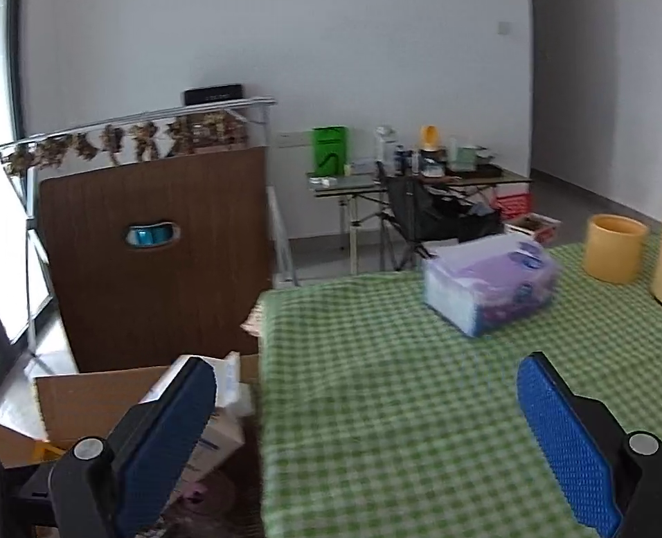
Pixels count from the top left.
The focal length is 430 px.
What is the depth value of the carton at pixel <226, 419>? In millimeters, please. Close to 339 millimeters.
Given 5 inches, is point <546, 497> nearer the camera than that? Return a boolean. False
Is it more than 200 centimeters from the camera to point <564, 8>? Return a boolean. True
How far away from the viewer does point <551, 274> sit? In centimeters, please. Roughly 44.9 centimeters.
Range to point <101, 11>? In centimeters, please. Approximately 182.6 centimeters.
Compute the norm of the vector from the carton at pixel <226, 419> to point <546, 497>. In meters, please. Looks like 0.259 meters.
